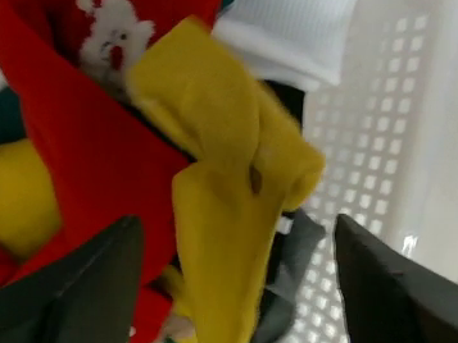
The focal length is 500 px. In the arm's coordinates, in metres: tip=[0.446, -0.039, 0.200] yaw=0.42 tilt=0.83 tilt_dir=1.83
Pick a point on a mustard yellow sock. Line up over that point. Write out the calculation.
Mustard yellow sock: at (255, 169)
Spot straight below the gripper: (214, 207)
Offset right in the picture ≈ 0.015 m
Offset up in the picture ≈ 0.015 m
Picture right, in the arm's axes = (cos(yaw), sin(yaw)) = (cos(0.42), sin(0.42)) = (0.913, 0.408)
Picture up, in the arm's axes = (-sin(yaw), cos(yaw)) = (-0.408, 0.913)
Move = offset right × picture right + offset up × picture up = 0.015 × (0.913, 0.408) + 0.015 × (-0.408, 0.913) = (0.008, 0.020) m
New position = tip + move = (0.446, -0.039) + (0.008, 0.020) = (0.454, -0.019) m
Distance to move = √(0.008² + 0.020²) = 0.022 m
Lined up before moving (within 0.02 m)? 0.022 ≥ 0.02, so no
